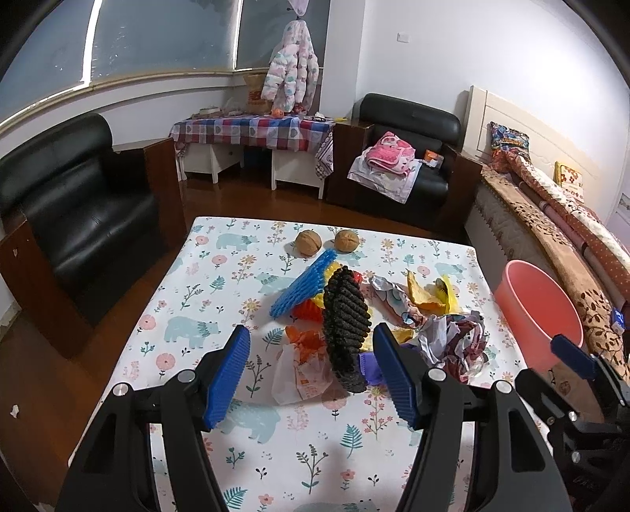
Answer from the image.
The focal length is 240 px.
At what distance from the camera does the floral tablecloth near (205, 299) appear? Roughly is fine. 28 centimetres
Determine the distance from the floral tablecloth near (205, 299) to the spot at (194, 136). Roughly is fine. 177 centimetres
Depth estimate for the spot at (186, 252), please. Roughly is fine. 33 centimetres
depth of the spot at (402, 429)
Roughly is fine. 18 centimetres
